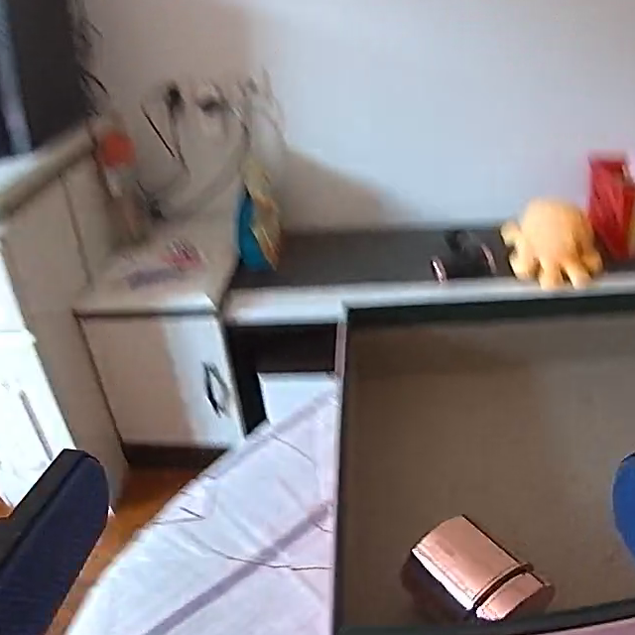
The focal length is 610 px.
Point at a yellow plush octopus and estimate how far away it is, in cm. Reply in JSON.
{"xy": [549, 240], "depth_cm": 114.1}
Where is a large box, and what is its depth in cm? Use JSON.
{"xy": [505, 415], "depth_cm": 37.4}
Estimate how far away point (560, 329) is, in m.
0.406
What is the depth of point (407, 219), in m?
1.439
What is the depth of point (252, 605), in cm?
26.1
